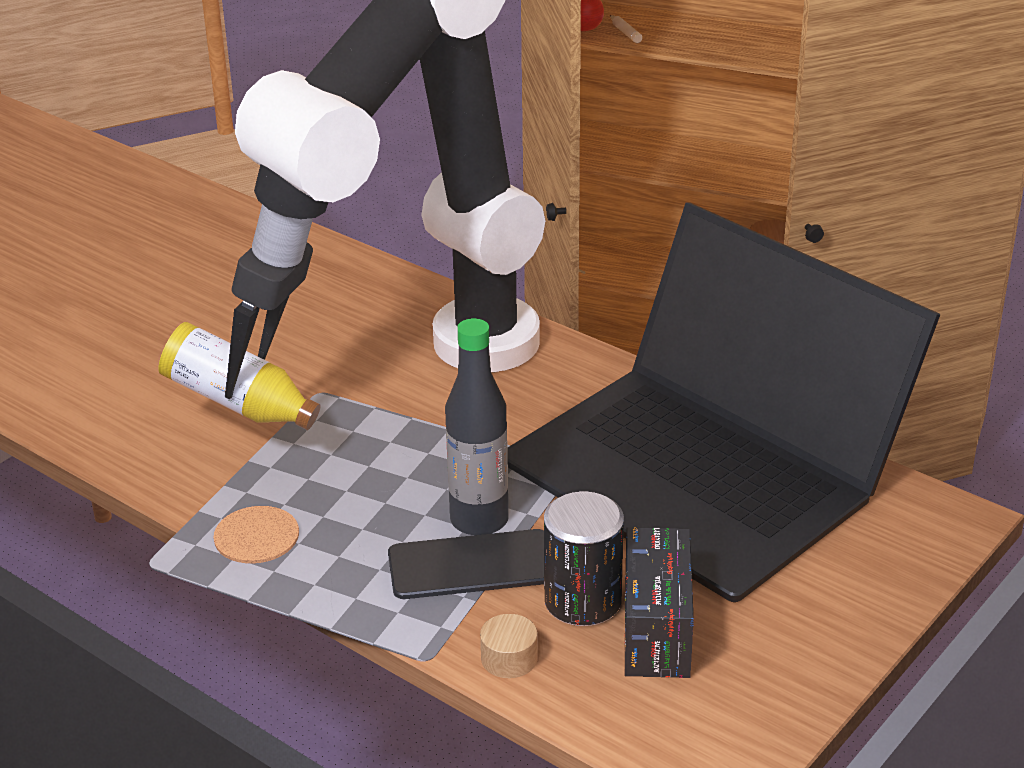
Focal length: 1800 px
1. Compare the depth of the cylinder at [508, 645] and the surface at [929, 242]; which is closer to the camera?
cylinder at [508, 645]
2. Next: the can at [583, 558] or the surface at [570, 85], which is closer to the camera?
can at [583, 558]
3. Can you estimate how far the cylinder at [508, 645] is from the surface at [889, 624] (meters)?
0.36
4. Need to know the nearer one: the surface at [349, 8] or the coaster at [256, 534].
coaster at [256, 534]
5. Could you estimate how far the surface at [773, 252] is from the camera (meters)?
1.89
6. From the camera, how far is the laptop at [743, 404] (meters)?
1.93
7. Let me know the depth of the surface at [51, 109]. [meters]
3.00
